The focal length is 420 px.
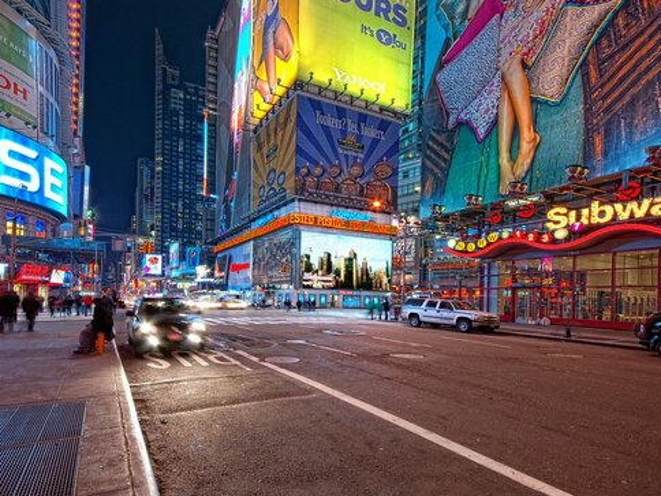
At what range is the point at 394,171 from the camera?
75186 millimetres

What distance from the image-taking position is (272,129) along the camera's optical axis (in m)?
75.9

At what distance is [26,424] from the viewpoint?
18.1 ft

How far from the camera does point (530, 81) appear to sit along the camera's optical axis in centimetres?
3657

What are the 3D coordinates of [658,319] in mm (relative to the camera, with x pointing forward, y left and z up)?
(15129, -11450, -2476)

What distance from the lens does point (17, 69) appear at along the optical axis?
4853 centimetres

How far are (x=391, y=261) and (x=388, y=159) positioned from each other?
18.5 m

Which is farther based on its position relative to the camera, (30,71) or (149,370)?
(30,71)

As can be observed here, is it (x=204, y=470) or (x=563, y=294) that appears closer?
(x=204, y=470)

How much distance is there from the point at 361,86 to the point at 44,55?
160ft

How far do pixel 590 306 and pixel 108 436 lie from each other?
96.7ft

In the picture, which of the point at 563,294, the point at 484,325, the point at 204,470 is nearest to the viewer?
the point at 204,470

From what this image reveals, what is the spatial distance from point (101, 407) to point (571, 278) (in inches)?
1150

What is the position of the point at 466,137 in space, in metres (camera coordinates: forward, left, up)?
(41.67, -13.35, 10.92)

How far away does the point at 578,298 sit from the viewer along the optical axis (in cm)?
2791

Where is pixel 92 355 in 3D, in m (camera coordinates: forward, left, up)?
(11.37, 6.67, -3.02)

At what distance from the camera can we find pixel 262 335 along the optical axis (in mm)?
17852

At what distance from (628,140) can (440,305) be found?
18.2 m

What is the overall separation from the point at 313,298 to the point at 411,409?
5590 centimetres

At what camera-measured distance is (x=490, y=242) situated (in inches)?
1220

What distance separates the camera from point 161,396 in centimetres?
748

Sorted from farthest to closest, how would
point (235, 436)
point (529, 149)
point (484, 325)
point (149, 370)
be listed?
1. point (529, 149)
2. point (484, 325)
3. point (149, 370)
4. point (235, 436)

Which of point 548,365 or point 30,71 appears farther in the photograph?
point 30,71
